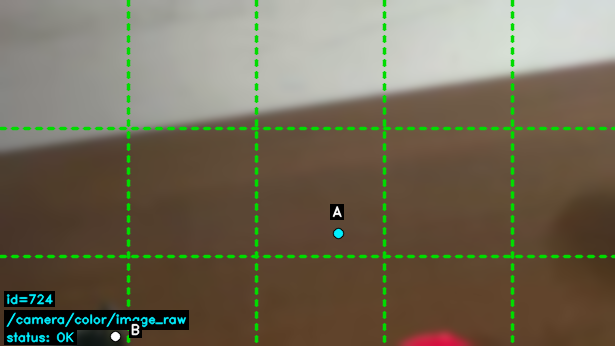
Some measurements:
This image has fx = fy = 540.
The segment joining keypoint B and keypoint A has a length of 0.323 metres.
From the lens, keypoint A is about 0.416 metres away.
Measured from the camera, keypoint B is 0.099 metres away.
